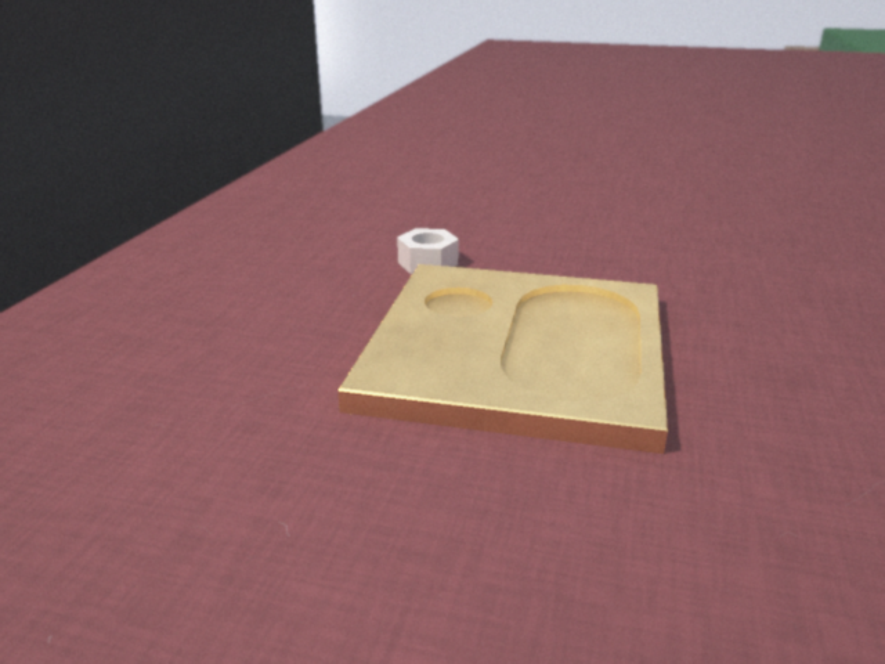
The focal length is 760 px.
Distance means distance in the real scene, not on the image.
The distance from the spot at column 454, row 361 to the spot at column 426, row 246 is 4.0 inches.
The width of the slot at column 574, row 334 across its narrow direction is 2.0 inches.
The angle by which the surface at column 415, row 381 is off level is 0 degrees.
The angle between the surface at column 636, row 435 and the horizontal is 90 degrees.
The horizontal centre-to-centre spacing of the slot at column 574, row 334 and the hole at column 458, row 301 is 2.1 inches.
